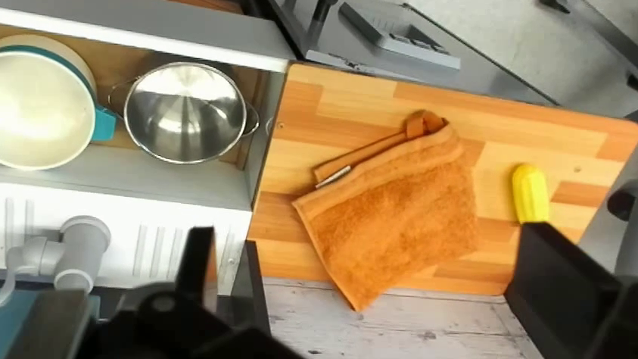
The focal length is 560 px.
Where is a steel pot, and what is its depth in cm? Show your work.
Pixel: (185, 113)
Opposite edges: (122, 113), (247, 113)
Apparent size = 247 - 122 = 125 px
Actual size ≈ 12.5 cm
Depth = focal length * actual size / apparent size = 560 * 12.5 / 125 = 56.0 cm
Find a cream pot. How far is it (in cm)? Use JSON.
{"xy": [24, 109], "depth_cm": 56.7}
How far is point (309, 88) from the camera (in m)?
0.515
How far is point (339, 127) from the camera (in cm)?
53.9
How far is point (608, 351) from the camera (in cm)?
8.8
